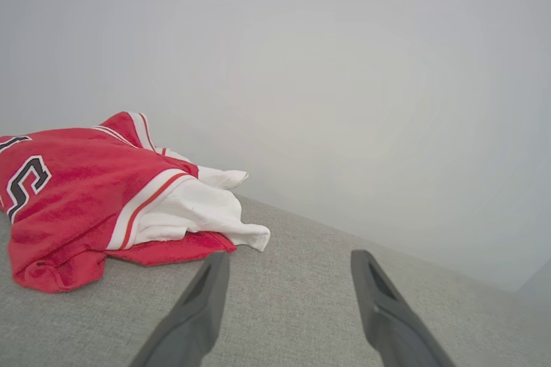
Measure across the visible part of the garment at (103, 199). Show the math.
Real size ≈ 23.6 cm
Opposite edges: (8, 219), (240, 171)
Apparent size = √((240 − 8)² + (219 − 171)²) = 237 px
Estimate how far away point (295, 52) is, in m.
0.482
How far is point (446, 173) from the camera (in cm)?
58.5
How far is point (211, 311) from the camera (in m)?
0.084
